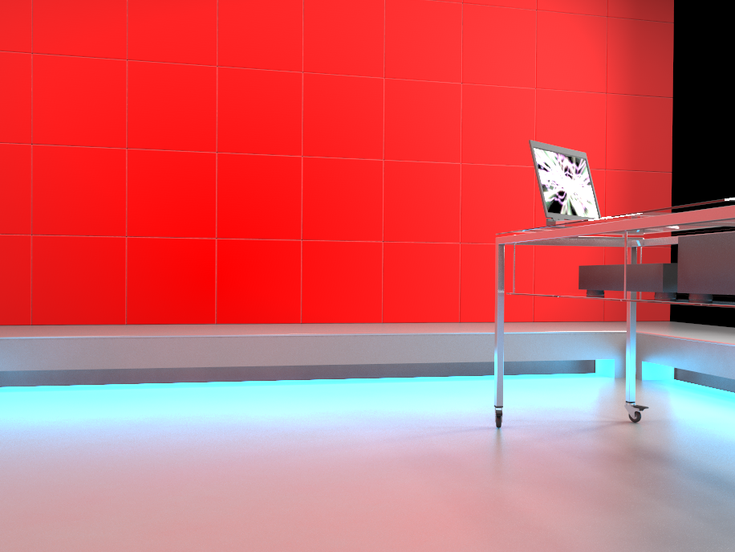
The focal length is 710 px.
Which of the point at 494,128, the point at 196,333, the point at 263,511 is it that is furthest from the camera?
the point at 494,128

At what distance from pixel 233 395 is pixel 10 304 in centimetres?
161

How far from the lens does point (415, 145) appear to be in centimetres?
441

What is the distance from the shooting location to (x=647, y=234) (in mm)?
2444

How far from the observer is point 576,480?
1868 mm

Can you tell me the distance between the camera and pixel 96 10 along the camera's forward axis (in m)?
4.01

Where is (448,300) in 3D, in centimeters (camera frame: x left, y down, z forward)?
(-51, 15, 446)

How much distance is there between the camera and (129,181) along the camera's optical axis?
4052mm

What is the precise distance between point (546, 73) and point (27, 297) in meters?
3.41

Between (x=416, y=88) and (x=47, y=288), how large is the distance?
2.45 m

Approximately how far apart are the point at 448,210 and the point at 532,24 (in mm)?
1321

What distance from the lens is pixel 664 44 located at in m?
4.78

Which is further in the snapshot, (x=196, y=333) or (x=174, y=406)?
(x=196, y=333)

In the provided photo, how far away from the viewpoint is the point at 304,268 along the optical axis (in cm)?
426

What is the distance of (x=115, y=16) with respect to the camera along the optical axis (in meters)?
4.04

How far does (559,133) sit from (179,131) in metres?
2.38

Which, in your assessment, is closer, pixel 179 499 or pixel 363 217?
pixel 179 499

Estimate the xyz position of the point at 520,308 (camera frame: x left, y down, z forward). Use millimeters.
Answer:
(-980, 206, 4559)

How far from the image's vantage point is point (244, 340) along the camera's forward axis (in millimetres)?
3399

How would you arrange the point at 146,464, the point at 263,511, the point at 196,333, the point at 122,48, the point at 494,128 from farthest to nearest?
the point at 494,128, the point at 122,48, the point at 196,333, the point at 146,464, the point at 263,511

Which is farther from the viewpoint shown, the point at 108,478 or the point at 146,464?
the point at 146,464

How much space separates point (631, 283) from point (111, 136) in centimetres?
310

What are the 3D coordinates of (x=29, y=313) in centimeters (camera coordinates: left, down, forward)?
(187, 21, 394)
